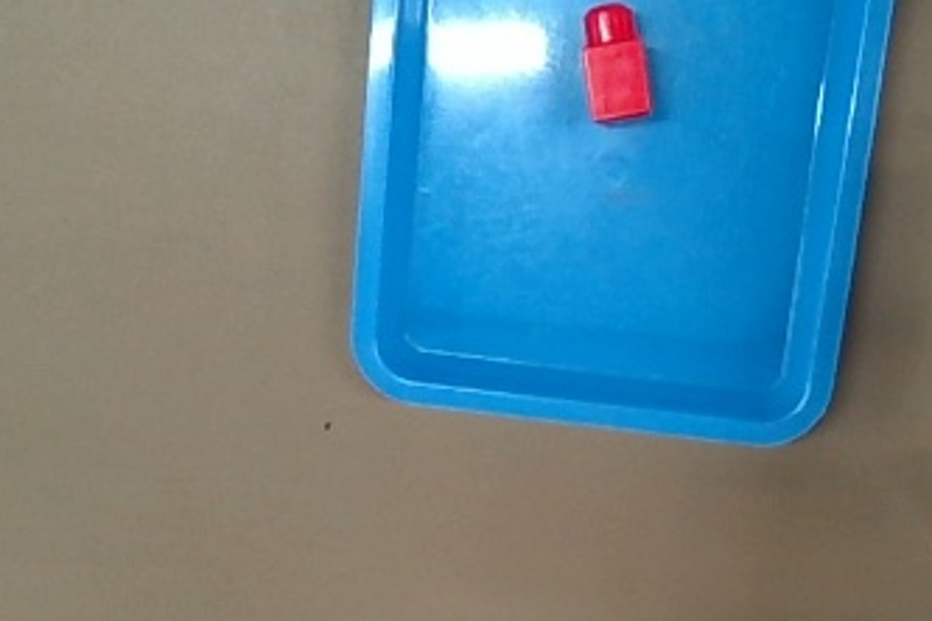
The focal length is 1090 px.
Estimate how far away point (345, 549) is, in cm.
65.2
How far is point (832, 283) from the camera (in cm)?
57.8
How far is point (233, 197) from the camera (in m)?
0.610
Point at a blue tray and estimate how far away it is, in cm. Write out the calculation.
Position in the image: (426, 127)
Edges: (371, 74), (877, 126)
Span in the image = sqrt((877 - 371)**2 + (126 - 74)**2) = 509 px
Real span ~ 26.6 cm
Distance = focal length * real span / span in the image = 1090 * 26.6 / 509 = 57.0 cm
